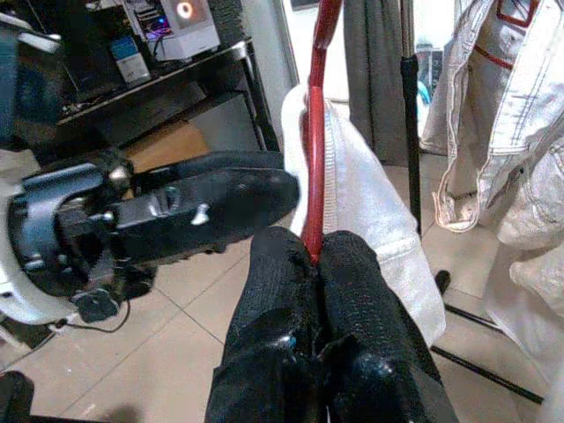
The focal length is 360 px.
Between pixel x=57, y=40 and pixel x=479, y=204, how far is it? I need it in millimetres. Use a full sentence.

Pixel x=479, y=204 and pixel x=57, y=40 are 570 mm apart.

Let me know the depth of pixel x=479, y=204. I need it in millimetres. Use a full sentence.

The camera's distance to pixel x=479, y=204 comes out to 545 mm.

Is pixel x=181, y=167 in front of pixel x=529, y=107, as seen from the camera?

yes

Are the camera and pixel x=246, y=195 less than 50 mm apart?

no

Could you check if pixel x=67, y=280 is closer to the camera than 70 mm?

no

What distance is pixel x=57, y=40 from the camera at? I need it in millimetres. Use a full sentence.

Pixel x=57, y=40 appears at a camera distance of 126 mm.

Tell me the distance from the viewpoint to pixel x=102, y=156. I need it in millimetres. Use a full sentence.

By my estimate, pixel x=102, y=156 is 139 mm from the camera.

